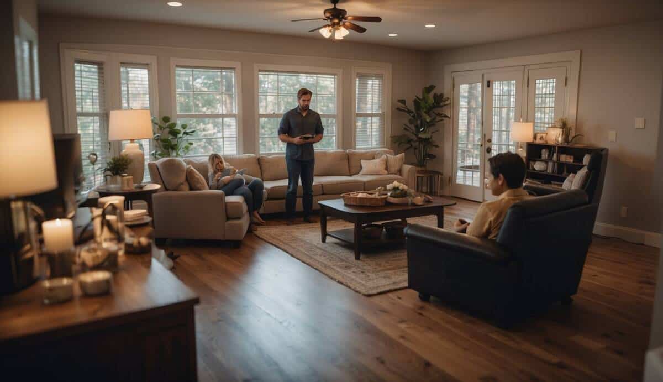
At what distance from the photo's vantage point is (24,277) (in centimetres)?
196

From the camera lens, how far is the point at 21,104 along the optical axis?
1.59 metres

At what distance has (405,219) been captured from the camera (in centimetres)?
545

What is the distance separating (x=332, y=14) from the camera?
4938mm

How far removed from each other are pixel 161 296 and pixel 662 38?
19.2ft

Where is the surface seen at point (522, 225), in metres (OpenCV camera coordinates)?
(1.10, 0.20, 2.98)

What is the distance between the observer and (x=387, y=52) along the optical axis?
816cm

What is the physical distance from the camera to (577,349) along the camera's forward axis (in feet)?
9.62

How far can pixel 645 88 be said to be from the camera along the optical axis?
5.67m

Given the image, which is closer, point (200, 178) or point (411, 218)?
point (200, 178)

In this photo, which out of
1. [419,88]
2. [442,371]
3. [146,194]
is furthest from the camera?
[419,88]

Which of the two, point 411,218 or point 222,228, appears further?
point 411,218

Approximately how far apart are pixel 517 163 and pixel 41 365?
107 inches

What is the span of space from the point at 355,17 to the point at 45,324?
4.03 metres

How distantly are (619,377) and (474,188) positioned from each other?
18.3 ft

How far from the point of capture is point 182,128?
21.2 ft

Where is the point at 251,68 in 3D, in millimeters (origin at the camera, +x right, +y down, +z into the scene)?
(-1077, -1655, 6965)

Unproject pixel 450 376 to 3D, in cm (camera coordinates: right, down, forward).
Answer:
(60, 94, 262)

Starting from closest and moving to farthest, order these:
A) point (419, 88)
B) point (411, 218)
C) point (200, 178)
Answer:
point (200, 178) < point (411, 218) < point (419, 88)

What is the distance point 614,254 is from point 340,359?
12.0 feet

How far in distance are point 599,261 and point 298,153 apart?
343cm

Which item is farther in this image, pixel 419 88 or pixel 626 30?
pixel 419 88

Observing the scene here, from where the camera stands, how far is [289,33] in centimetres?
700
